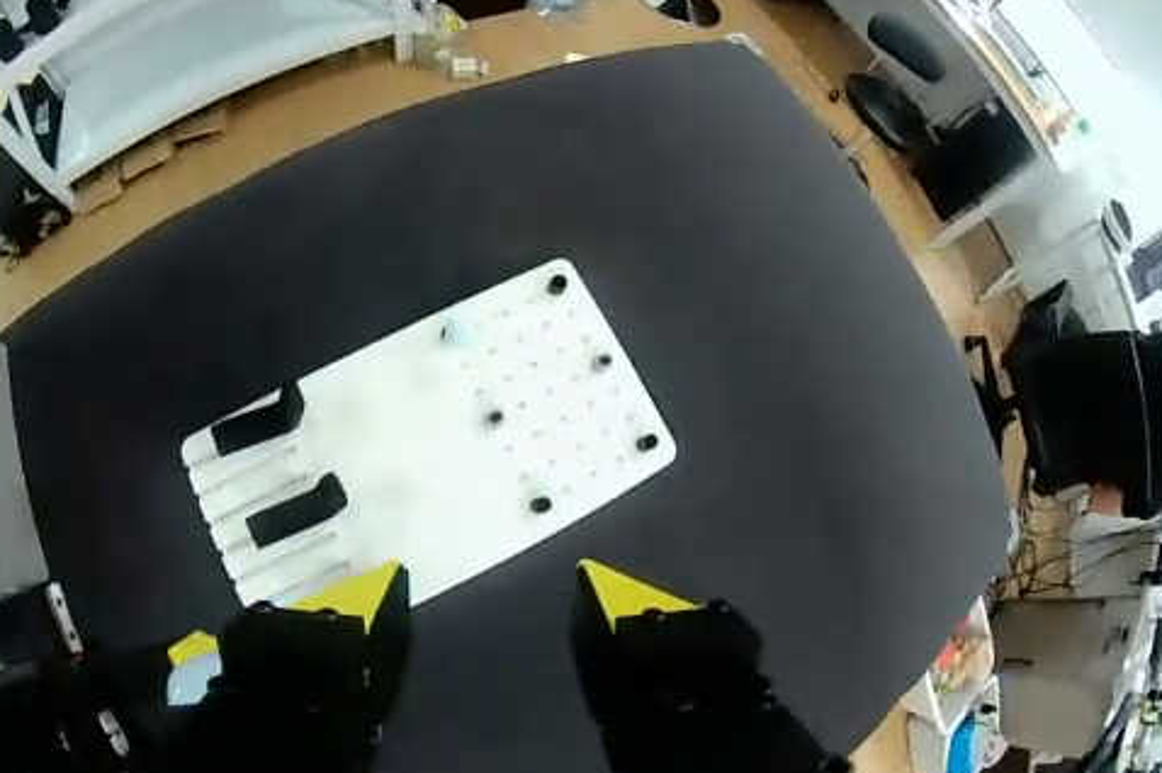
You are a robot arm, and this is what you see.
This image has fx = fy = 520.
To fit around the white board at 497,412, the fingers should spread 15.8 centimetres.
